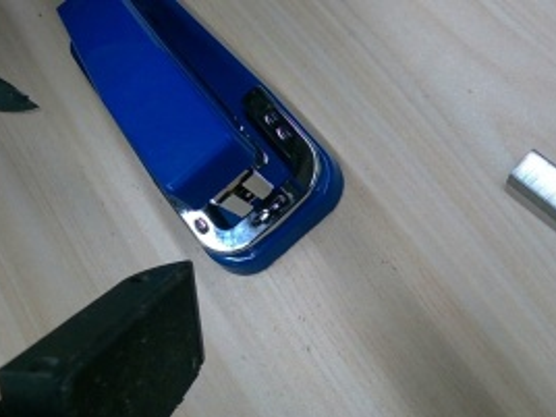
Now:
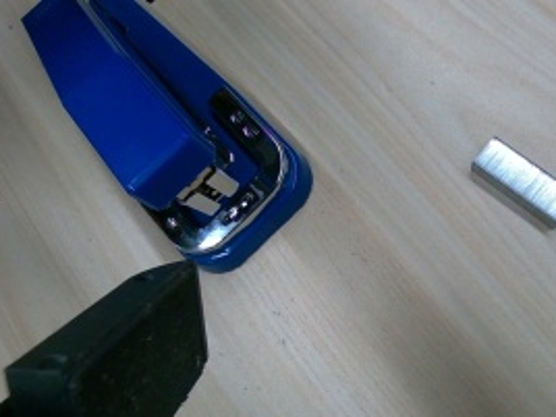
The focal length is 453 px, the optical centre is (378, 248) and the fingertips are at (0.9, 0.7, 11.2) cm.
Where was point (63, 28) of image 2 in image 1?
[101, 19]
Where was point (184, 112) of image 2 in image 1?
[223, 111]
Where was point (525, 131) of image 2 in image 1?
out of view
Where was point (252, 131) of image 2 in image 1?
[286, 133]
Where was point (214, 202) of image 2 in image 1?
[248, 204]
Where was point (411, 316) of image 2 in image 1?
[441, 328]
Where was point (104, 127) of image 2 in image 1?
[144, 124]
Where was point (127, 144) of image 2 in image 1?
[167, 142]
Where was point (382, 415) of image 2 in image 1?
out of view
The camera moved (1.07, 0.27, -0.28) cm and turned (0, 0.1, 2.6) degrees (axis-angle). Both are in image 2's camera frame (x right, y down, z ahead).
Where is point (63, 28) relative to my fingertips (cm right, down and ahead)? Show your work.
Match in image 1: (101, 19)
Lens distortion: small
With the camera's turn undone = (101, 19) rotated by (0, -0.1, -2.6) degrees = (90, 32)
Parallax in x = 90 - 63 = 27 px
Pixels from centre = 90 - 378 = -288 px
Depth = (focal length · move right - pixels from centre · move ahead) / parallax = (453 · 1.07 - (-288) · (-0.28)) / 27 = (484.71 - 80.64) / 27 = 404.07 / 27 = 15.0 cm
Right of the camera ≈ -10.6 cm
Down from the camera ≈ -7.4 cm
Offset = (right, down, depth) - fingertips = (-10.6, -7.4, 15.0) - (0.9, 0.7, 11.2) = (-11.5, -8.1, 3.8) cm
Between the fingers? no
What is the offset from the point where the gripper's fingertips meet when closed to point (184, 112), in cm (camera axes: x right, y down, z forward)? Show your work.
Match in image 1: (223, 111)
Lens distortion: small
With the camera's turn undone = (223, 111) rotated by (0, -0.1, -2.6) degrees = (216, 118)
Parallax in x = 216 - 184 = 32 px
Pixels from centre = 216 - 378 = -162 px
Depth = (focal length · move right - pixels from centre · move ahead) / parallax = (453 · 1.07 - (-162) · (-0.28)) / 32 = (484.71 - 45.36) / 32 = 439.35 / 32 = 13.7 cm
Right of the camera = (x - centre x) · depth / focal length = (184 - 378) · 13.7 / 453 = -5.9 cm
Down from the camera = (y - centre y) · depth / focal length = (112 - 248) · 13.7 / 453 = -4.1 cm
Offset = (right, down, depth) - fingertips = (-5.9, -4.1, 13.7) - (0.9, 0.7, 11.2) = (-6.8, -4.8, 2.5) cm
Between the fingers? no
